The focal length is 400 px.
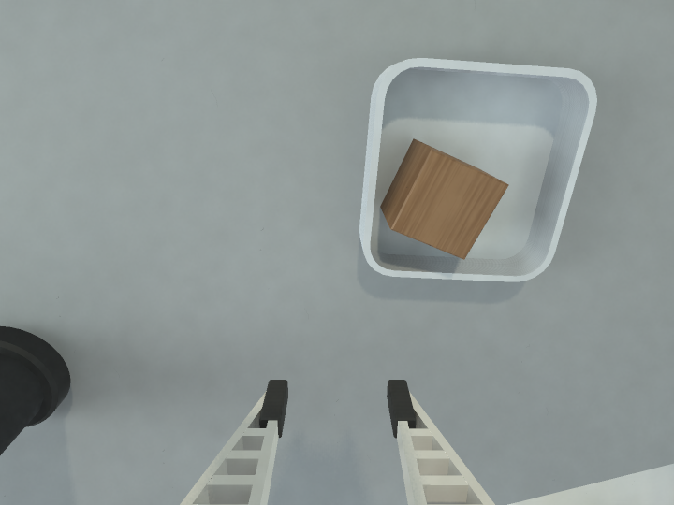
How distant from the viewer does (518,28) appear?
0.252 metres

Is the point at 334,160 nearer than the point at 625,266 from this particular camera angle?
Yes

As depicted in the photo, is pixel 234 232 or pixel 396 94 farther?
pixel 234 232

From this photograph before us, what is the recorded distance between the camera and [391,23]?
0.816ft

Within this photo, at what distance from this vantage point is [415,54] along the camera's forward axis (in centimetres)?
25.6

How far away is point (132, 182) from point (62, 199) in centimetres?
5.3

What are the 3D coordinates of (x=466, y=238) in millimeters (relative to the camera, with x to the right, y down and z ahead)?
(79, -9, 245)

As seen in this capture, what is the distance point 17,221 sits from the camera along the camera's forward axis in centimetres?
29.0

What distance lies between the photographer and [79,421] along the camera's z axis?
0.362 metres

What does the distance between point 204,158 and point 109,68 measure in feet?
0.252

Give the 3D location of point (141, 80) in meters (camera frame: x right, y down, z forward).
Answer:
(-0.124, -0.109, 0.257)

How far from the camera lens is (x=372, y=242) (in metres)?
0.300

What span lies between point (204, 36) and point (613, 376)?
422 millimetres

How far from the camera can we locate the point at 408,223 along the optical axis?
0.241 meters

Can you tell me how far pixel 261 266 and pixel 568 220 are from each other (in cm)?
23.3

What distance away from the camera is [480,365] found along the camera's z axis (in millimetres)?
350

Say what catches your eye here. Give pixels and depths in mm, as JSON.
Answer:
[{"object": "tray", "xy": [490, 137], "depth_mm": 274}, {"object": "block", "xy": [441, 199], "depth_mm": 236}]
